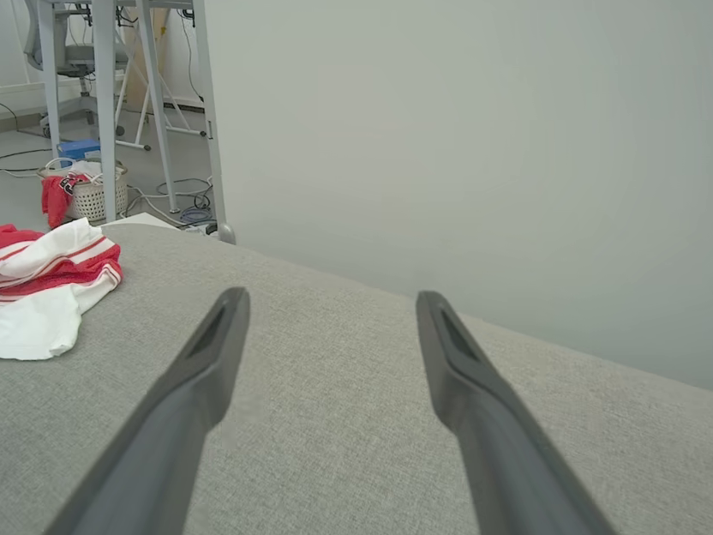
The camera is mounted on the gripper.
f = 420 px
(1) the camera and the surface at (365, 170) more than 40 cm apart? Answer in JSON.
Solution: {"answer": true}
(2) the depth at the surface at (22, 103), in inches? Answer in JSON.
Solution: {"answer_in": 100.3}
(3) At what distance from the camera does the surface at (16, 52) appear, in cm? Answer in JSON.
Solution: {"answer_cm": 243.5}
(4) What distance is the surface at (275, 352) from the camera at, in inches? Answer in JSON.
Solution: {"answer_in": 14.3}
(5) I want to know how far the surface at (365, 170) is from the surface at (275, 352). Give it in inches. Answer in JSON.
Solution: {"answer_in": 15.4}
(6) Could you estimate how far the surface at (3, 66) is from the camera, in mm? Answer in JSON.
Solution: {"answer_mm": 2404}
